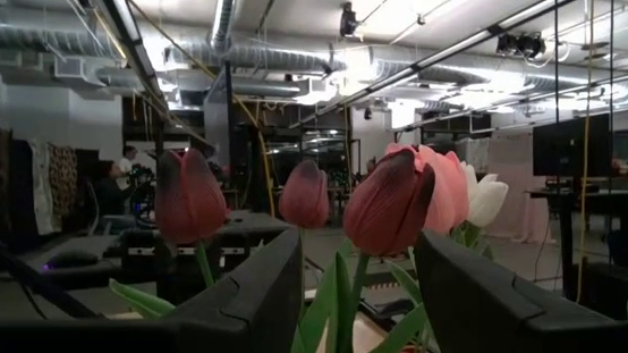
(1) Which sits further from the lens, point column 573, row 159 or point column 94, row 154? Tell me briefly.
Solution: Point column 94, row 154, I'd say.
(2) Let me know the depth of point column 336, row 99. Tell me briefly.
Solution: Around 5.68m.
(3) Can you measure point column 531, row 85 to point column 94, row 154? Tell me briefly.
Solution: About 6.28m, straight-line.
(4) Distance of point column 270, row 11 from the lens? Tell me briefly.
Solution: Somewhere near 4.17m.
